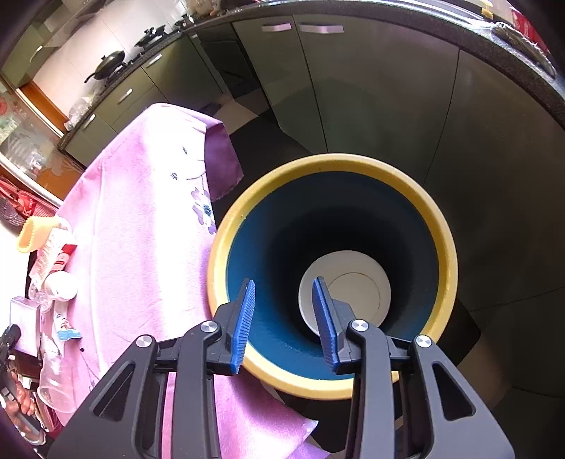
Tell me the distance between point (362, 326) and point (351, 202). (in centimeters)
19.5 centimeters
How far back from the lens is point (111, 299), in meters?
0.176 meters
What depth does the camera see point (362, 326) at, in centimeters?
7.5 centimeters
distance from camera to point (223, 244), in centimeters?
21.0 centimeters
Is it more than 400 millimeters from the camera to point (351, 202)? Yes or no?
no
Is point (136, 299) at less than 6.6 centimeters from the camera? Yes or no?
no
